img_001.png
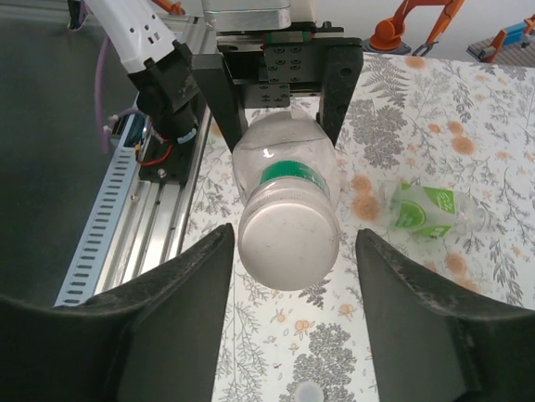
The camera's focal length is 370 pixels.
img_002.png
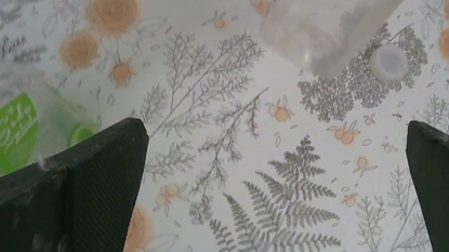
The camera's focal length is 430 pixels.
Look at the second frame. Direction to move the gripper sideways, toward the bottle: left.
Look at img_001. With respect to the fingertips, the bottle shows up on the right side of the frame.
